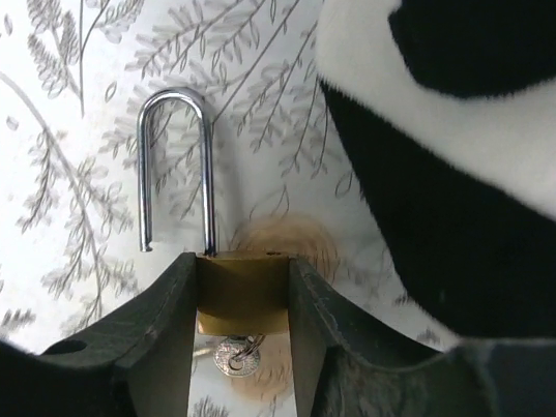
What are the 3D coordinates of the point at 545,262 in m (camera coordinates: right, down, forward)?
(0.064, 0.013, 0.112)

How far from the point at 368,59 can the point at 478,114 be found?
33 mm

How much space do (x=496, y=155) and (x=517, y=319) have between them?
4.7cm

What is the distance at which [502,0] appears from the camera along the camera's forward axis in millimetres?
89

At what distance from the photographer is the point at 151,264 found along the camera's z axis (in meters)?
0.155

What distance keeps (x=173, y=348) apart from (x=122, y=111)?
3.25 inches

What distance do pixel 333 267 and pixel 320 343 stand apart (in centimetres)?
8.0

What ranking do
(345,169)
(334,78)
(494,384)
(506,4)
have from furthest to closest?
(345,169), (334,78), (506,4), (494,384)

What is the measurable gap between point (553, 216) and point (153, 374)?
9.5 centimetres

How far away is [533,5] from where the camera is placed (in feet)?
0.292

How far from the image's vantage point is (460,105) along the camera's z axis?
111mm

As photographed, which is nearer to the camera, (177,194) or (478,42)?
(478,42)

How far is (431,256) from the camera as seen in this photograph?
0.431ft

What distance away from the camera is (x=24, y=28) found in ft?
0.435

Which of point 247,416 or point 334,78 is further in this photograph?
point 247,416

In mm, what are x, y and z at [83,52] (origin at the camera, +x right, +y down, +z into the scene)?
(-62, -49, 137)

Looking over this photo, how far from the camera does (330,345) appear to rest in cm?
7.7

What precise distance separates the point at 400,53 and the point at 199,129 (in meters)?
0.068

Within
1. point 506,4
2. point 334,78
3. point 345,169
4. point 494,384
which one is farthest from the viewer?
point 345,169

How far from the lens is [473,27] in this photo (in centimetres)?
9.2

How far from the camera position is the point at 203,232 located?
15.5cm

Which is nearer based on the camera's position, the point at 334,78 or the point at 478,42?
the point at 478,42

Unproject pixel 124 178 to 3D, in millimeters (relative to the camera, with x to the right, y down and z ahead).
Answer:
(-52, -10, 147)
